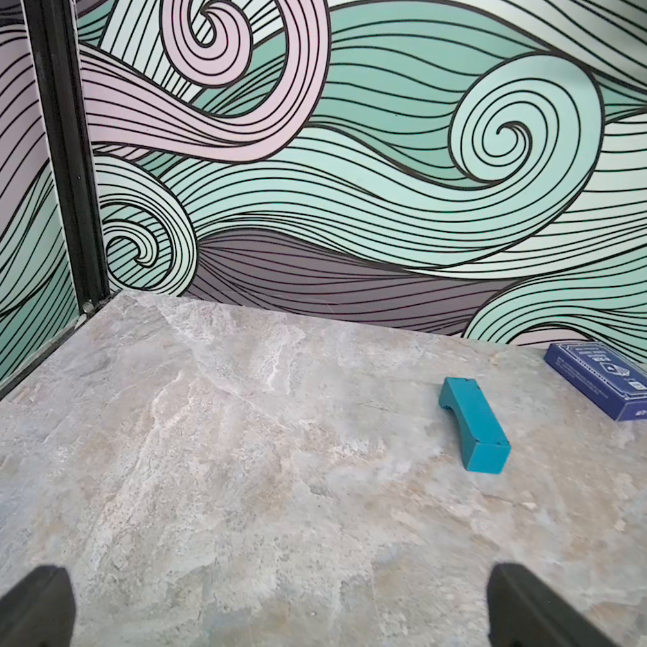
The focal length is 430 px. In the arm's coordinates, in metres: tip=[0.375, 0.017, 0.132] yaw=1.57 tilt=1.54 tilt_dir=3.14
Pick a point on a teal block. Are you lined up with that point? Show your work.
Teal block: pixel (473, 426)
Going straight down, the gripper lands: below the image
Gap right in the image ≈ 0.145 m
Gap up in the image ≈ 0.181 m
Image right, in the arm's axes = (cos(yaw), sin(yaw)) = (cos(1.57), sin(1.57)) = (0.001, 1.000)
Image up, in the arm's axes = (-sin(yaw), cos(yaw)) = (-1.000, 0.001)
Move = gap right × image right + gap up × image up = 0.145 × (0.001, 1.000) + 0.181 × (-1.000, 0.001) = (-0.181, 0.145) m
New position = tip + move = (0.375, 0.017) + (-0.181, 0.145) = (0.194, 0.162) m
Distance to move = √((-0.181)² + 0.145²) = 0.232 m
Lined up (within 0.02 m)? 0.232 ≥ 0.02, so no
